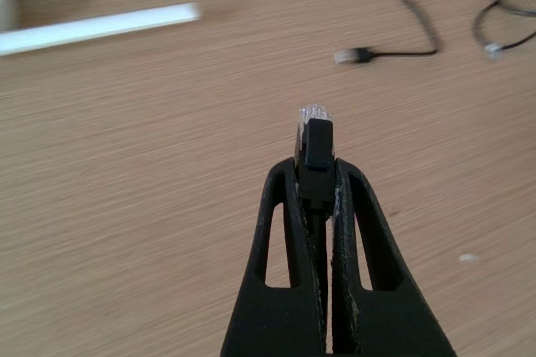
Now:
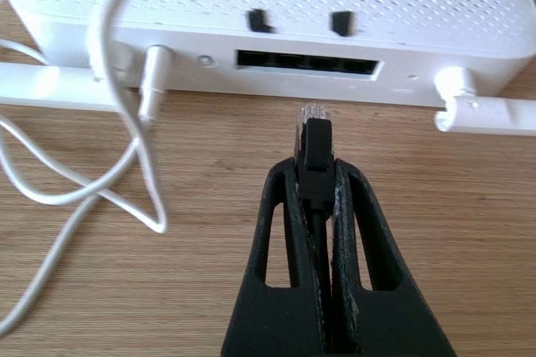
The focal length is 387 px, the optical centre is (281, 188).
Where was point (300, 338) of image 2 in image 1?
on the gripper
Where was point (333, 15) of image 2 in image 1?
out of view
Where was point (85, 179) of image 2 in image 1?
out of view
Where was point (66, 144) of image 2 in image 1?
out of view
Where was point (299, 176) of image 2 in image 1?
on the gripper
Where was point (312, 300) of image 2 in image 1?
on the gripper
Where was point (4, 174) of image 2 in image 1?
out of view
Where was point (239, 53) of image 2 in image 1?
out of view
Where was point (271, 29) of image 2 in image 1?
out of view
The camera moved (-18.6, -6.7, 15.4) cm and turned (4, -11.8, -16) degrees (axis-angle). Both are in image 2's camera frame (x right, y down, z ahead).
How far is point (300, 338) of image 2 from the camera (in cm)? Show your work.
In image 1: it moves with the camera, so can't triangulate
Depth by eye ≈ 7.3 cm
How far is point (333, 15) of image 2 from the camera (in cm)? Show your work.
In image 1: out of view, so can't triangulate
Depth by eye ≈ 14.8 cm
